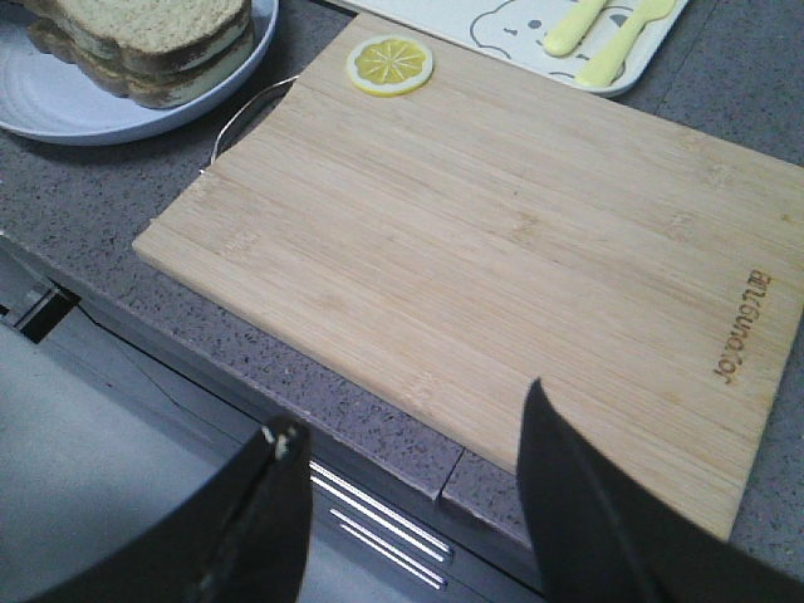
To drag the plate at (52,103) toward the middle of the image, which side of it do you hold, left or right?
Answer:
right
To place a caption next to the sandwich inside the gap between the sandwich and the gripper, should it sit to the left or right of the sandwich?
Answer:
right
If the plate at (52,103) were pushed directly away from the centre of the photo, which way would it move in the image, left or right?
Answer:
left
